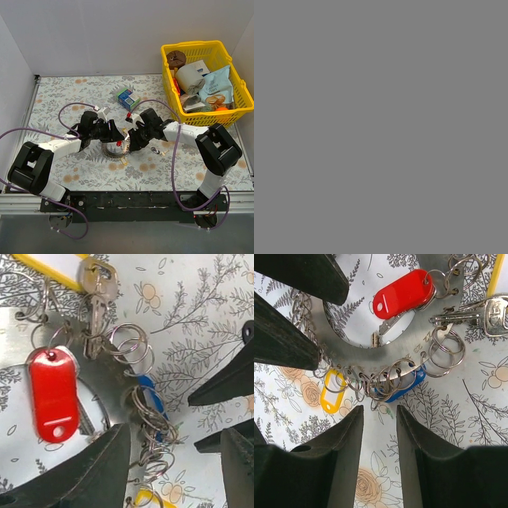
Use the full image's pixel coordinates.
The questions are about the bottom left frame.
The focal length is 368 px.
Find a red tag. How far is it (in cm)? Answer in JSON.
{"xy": [54, 391], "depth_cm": 18.1}
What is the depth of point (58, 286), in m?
0.185
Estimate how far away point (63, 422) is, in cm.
18.8
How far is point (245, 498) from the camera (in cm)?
9.4
